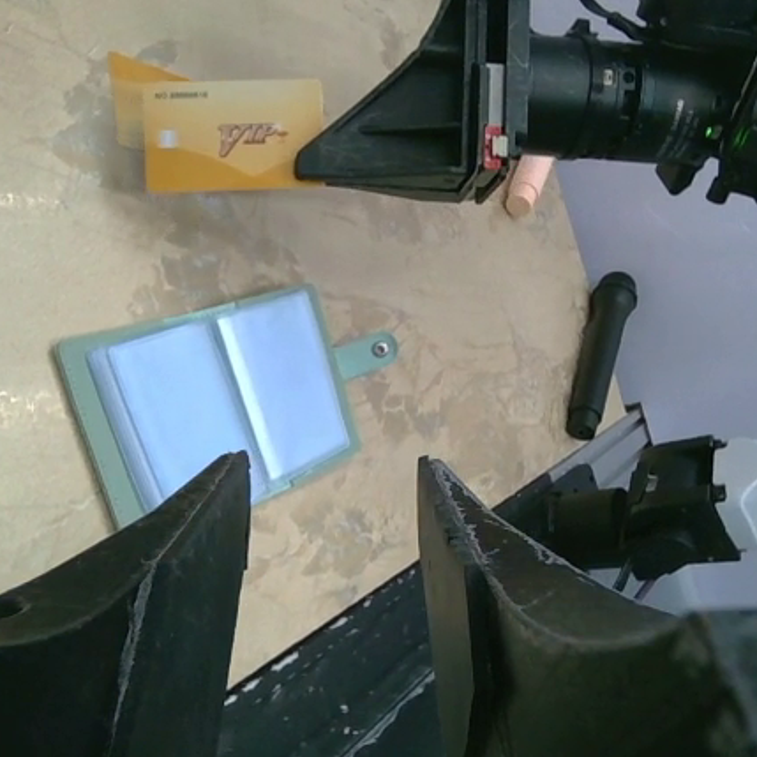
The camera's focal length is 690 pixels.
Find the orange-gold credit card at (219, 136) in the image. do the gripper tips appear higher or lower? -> lower
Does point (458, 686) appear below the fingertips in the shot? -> yes
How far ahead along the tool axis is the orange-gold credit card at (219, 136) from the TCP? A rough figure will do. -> 21 cm
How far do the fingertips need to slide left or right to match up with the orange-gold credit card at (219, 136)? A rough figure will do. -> left: 6 cm
